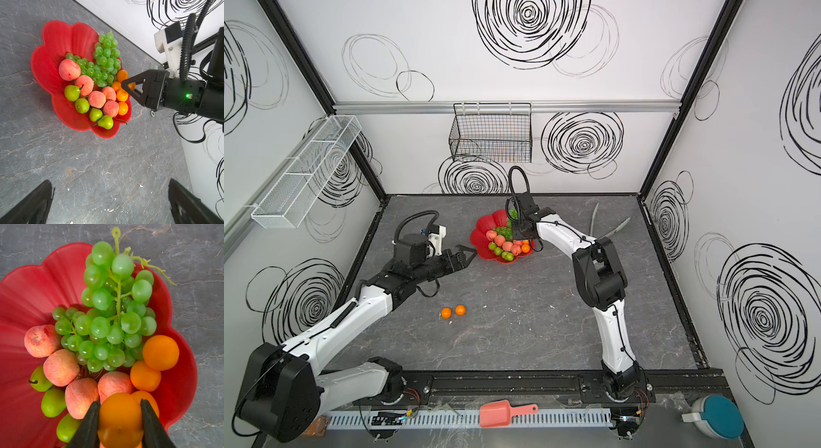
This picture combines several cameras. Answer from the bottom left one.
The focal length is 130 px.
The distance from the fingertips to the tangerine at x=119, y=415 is 1.9cm.
